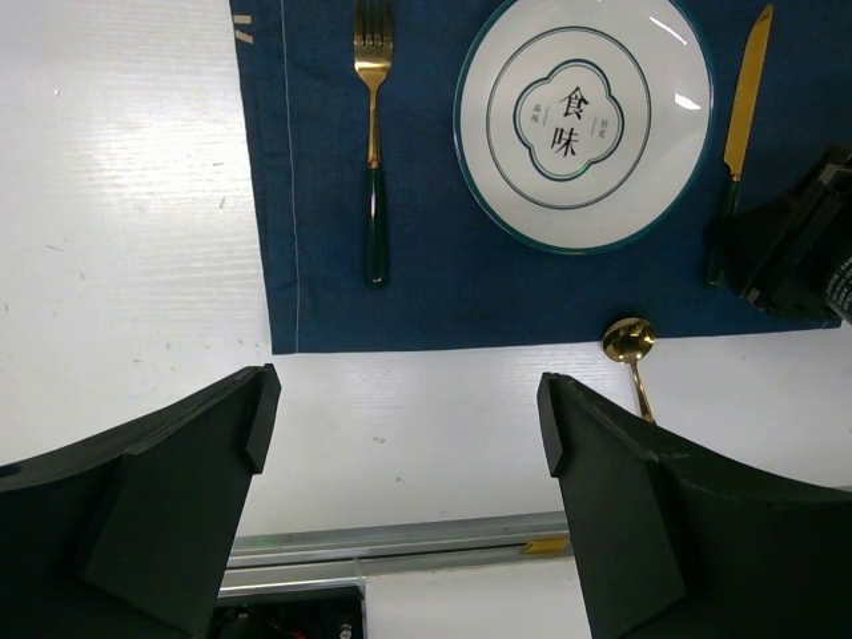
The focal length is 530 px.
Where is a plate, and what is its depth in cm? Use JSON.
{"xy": [583, 96], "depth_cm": 35.1}
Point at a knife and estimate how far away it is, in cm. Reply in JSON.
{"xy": [759, 39], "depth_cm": 35.6}
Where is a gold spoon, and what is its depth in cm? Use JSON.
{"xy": [629, 340], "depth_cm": 40.6}
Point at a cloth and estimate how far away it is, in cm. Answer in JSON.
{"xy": [469, 286], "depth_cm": 38.6}
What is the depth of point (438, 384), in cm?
41.0
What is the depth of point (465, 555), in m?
0.46
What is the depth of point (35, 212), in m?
0.34
